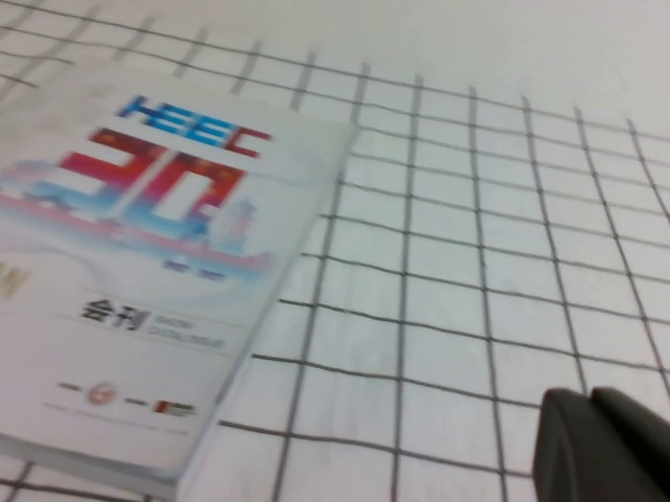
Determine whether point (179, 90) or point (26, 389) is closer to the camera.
Point (26, 389) is the nearer one.
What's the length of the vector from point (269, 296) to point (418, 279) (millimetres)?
Best guess: 95 mm.
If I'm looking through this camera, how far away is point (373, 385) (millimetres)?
Somewhere near 309 mm.
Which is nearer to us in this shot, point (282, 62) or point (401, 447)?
Point (401, 447), by the look of it.
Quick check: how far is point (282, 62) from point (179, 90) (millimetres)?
Roughly 113 mm.
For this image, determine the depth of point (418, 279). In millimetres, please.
Its depth is about 374 mm.
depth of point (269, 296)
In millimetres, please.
Point (269, 296) sits about 328 mm away.
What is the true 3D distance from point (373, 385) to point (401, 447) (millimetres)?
About 34 mm.
